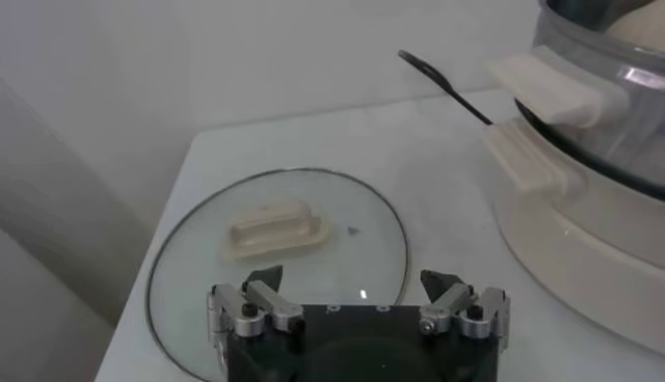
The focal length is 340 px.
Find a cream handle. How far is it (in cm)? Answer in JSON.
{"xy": [276, 228], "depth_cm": 33.9}
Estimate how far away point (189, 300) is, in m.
0.34
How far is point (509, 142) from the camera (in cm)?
27.6
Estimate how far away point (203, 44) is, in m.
0.50
